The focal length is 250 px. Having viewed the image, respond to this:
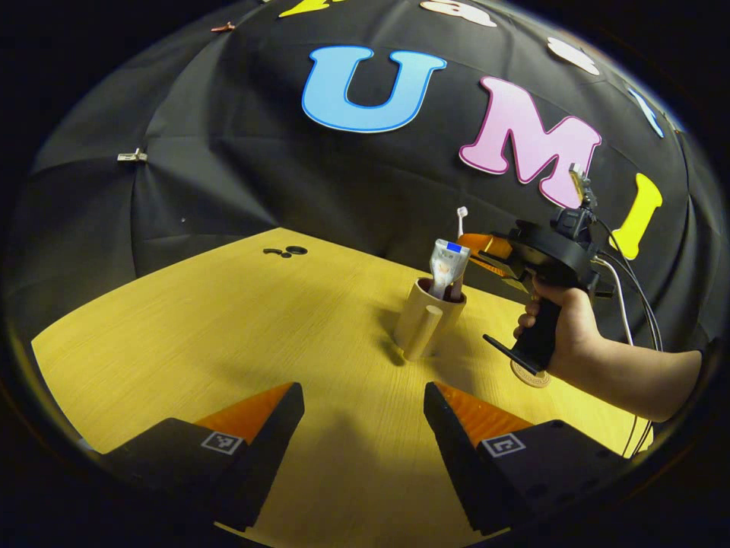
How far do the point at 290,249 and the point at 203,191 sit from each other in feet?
1.10

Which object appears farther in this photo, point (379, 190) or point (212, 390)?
point (379, 190)

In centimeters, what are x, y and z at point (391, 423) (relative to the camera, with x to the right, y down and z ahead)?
(2.7, 17.3, 20.5)

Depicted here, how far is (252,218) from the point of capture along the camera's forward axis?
2.077 feet

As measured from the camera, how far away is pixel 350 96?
405mm

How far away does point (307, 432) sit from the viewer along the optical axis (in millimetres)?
175

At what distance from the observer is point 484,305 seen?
0.52 meters

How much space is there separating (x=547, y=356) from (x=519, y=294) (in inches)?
19.08

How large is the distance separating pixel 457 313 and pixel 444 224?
12.61 inches

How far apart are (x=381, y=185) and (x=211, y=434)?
0.57m

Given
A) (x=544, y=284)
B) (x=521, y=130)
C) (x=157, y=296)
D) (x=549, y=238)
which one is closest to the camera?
(x=549, y=238)

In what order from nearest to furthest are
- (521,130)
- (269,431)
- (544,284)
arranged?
(269,431) → (544,284) → (521,130)

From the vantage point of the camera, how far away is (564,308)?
167mm

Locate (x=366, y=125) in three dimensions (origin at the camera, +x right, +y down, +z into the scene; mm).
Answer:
(2, -370, 441)

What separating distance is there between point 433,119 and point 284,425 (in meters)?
0.59

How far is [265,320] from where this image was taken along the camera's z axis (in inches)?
12.35

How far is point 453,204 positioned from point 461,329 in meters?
0.31

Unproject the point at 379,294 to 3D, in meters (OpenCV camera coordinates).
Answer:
(0.027, 0.046, 0.465)

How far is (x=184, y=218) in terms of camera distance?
0.54 meters

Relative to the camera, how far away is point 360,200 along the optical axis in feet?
1.87

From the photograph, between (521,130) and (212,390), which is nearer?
(212,390)

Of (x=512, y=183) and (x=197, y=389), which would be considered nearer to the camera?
(x=197, y=389)

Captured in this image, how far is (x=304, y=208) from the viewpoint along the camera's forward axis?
0.62 m
